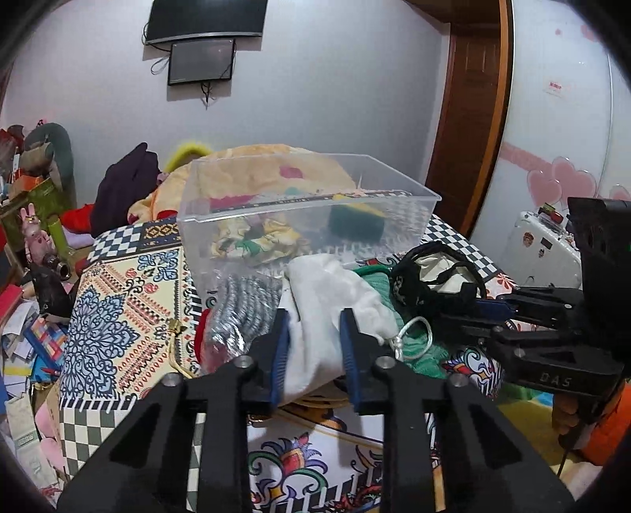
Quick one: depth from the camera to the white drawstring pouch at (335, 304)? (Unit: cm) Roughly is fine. ~13 cm
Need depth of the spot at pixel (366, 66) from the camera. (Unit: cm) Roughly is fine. ~142 cm
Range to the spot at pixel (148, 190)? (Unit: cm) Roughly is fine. ~66 cm
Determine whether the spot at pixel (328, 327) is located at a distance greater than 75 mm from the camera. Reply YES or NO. YES
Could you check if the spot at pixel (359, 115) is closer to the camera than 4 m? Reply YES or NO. YES
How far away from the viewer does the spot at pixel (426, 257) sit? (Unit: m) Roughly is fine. ~0.23 m
